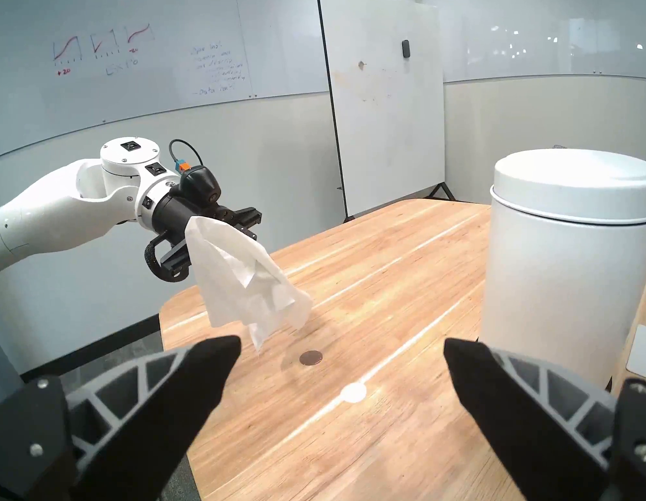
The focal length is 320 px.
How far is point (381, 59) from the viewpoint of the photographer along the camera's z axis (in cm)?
211.2

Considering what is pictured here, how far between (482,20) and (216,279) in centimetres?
302.2

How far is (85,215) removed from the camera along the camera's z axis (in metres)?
0.371

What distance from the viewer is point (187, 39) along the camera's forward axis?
161.9 cm

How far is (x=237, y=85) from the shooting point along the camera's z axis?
186.5 centimetres

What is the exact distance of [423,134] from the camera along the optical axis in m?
2.588

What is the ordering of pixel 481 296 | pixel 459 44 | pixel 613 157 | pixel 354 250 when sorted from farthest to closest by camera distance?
1. pixel 459 44
2. pixel 354 250
3. pixel 481 296
4. pixel 613 157

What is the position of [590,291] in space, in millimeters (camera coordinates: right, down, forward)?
(233, 35, 238)

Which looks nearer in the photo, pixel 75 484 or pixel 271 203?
pixel 75 484

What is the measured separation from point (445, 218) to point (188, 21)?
175.1 cm

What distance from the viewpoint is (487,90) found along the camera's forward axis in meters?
2.420

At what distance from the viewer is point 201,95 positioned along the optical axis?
176.1 centimetres

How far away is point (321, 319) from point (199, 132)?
5.438 ft

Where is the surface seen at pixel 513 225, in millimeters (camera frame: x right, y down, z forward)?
(178, -24, 277)

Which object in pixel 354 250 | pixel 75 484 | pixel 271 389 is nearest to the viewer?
pixel 75 484

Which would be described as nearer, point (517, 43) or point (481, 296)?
point (481, 296)

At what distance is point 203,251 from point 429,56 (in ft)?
9.220

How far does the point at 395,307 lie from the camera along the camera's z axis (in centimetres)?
55.4

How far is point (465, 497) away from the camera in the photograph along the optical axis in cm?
25.2

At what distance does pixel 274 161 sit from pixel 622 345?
211.3 centimetres

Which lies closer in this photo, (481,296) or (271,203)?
(481,296)

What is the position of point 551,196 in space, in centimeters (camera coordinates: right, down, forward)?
(18.8, -4.5, 23.5)

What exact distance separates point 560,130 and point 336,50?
173.9 cm
